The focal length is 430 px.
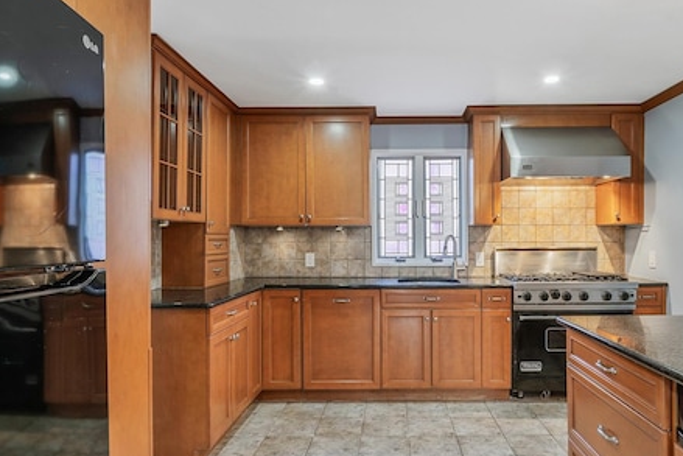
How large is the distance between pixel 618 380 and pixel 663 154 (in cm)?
262

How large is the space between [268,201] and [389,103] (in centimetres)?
132

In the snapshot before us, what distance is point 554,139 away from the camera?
10.8 ft

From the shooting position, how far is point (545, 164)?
3.15 metres

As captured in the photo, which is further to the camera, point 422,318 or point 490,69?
point 422,318

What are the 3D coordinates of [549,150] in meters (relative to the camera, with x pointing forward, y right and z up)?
(3.22, 1.68, 0.62)

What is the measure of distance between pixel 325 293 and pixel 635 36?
2640mm

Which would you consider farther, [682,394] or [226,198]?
[226,198]

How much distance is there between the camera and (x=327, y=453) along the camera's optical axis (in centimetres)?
256

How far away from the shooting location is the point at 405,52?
2.55 meters

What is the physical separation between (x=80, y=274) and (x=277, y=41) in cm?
186

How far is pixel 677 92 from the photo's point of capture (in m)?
2.85

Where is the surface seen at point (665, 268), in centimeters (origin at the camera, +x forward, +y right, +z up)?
(301, 254, -32)

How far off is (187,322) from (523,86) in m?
2.76

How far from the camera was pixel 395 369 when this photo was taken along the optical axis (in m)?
3.29

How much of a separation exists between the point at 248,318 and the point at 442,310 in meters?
1.45

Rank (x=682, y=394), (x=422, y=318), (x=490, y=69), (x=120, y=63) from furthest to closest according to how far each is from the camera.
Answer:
(x=422, y=318), (x=490, y=69), (x=120, y=63), (x=682, y=394)

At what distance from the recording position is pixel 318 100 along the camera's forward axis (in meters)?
3.51

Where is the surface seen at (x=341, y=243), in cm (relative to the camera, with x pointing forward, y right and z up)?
(394, 3, -15)

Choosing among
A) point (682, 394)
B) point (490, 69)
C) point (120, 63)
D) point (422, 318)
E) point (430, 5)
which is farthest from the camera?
point (422, 318)

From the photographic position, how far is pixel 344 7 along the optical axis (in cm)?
210

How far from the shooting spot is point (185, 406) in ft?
8.31

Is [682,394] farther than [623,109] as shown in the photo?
No
